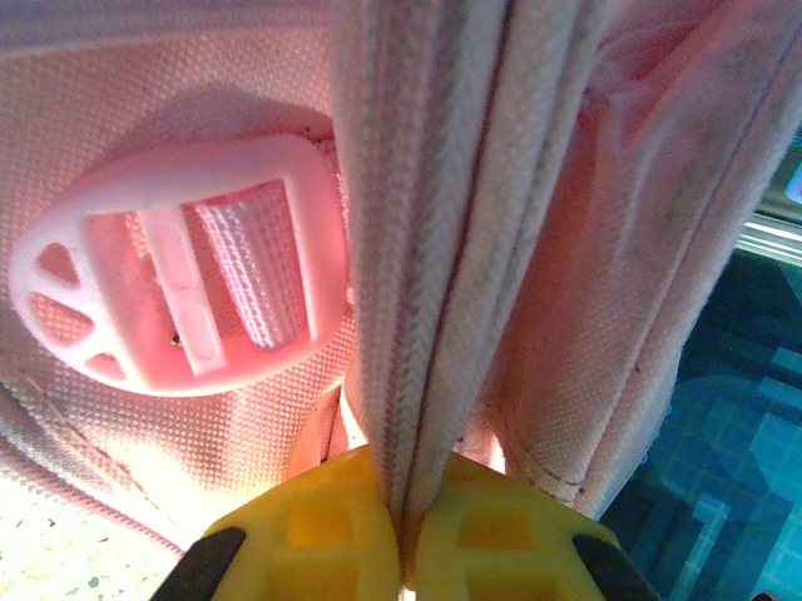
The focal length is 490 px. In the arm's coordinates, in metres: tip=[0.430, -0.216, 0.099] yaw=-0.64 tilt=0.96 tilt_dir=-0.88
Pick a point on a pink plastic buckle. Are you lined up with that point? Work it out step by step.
Pink plastic buckle: at (189, 282)
Going straight down, the gripper lands at: (328, 426)
Error right in the picture: about -0.012 m
Error up in the picture: about 0.040 m
Picture right, in the arm's axes = (cos(yaw), sin(yaw)) = (cos(-0.64), sin(-0.64)) = (0.802, -0.597)
Picture up, in the arm's axes = (-sin(yaw), cos(yaw)) = (0.597, 0.802)
Move = error right * picture right + error up * picture up = -0.012 * (0.802, -0.597) + 0.040 * (0.597, 0.802) = (0.014, 0.039) m
New position = tip + move = (0.430, -0.216) + (0.014, 0.039) = (0.444, -0.177) m
Distance to move = sqrt(0.014^2 + 0.039^2) = 0.041 m
Lined up (within 0.02 m)? 0.041 >= 0.02, so no
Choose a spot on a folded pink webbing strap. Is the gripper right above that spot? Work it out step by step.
Folded pink webbing strap: at (432, 239)
Going straight down, the gripper lands at: (328, 426)
Error right in the picture: about 0.001 m
Error up in the picture: about 0.053 m
Picture right, in the arm's axes = (cos(yaw), sin(yaw)) = (cos(-0.64), sin(-0.64)) = (0.802, -0.597)
Picture up, in the arm's axes = (-sin(yaw), cos(yaw)) = (0.597, 0.802)
Move = error right * picture right + error up * picture up = 0.001 * (0.802, -0.597) + 0.053 * (0.597, 0.802) = (0.032, 0.042) m
New position = tip + move = (0.430, -0.216) + (0.032, 0.042) = (0.462, -0.174) m
Distance to move = sqrt(0.032^2 + 0.042^2) = 0.053 m
Lined up (within 0.02 m)? 0.053 >= 0.02, so no
